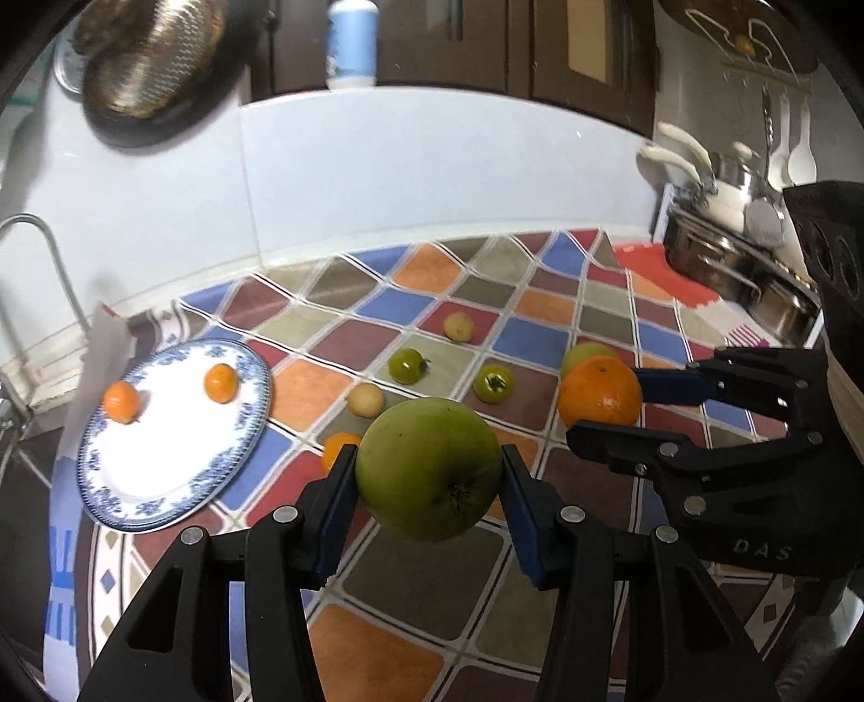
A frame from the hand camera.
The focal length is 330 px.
Assess: is the green fruit located at (427, 466) too wide for a finger spread of 8 cm?
[A] Yes [B] No

B

Horizontal position check: is the orange located at (601, 391) right or left of the green fruit located at (427, 466) in the image?
[A] right [B] left

A

